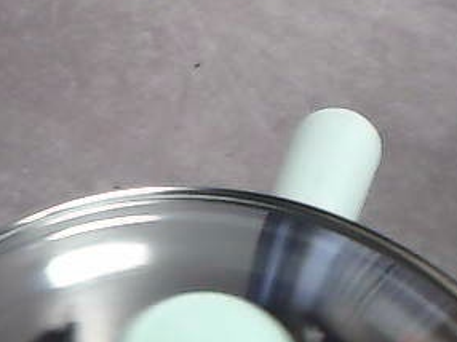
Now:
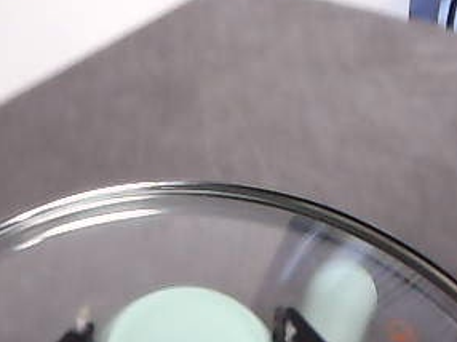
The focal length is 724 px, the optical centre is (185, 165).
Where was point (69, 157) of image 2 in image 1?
out of view
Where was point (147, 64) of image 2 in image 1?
out of view
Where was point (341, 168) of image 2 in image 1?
[290, 32]
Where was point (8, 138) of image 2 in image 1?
out of view
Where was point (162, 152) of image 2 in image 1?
[79, 12]
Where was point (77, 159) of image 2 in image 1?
out of view
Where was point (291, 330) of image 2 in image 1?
on the gripper
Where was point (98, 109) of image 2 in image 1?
out of view
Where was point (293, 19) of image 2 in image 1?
out of view
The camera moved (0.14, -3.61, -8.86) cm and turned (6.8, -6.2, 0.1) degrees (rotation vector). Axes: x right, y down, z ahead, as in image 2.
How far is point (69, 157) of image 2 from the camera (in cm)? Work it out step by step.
Match in image 1: out of view, so can't triangulate
Depth by eye ≈ 62.0 cm
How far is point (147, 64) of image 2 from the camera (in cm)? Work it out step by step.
Match in image 1: out of view, so can't triangulate
Depth by eye ≈ 74.6 cm
